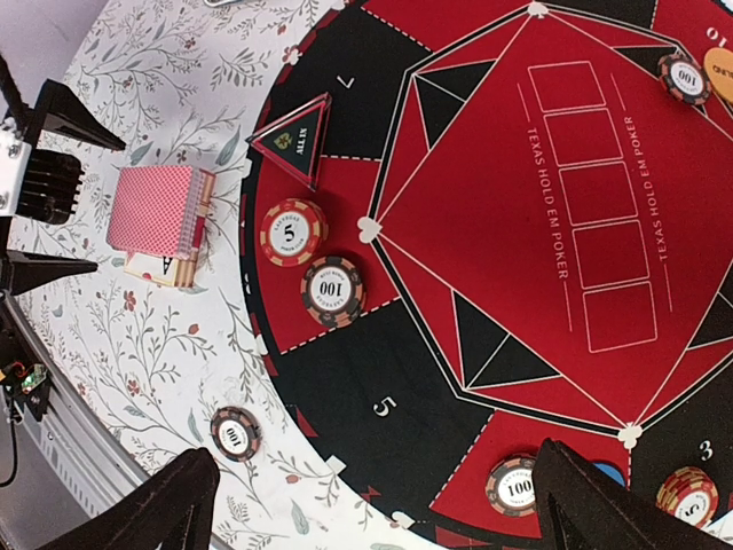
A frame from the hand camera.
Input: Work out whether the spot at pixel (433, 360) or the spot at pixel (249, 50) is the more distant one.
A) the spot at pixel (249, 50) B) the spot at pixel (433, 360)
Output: A
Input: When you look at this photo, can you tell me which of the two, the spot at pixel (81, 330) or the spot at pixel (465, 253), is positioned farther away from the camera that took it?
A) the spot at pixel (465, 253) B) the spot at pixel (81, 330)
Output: B
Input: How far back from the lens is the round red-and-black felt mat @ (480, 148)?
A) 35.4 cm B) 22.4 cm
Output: B
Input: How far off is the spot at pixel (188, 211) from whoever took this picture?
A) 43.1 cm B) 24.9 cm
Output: B
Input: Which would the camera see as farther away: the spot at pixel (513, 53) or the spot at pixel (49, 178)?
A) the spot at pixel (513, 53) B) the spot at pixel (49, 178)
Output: A
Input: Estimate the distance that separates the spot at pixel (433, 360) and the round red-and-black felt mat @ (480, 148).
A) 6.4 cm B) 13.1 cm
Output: B
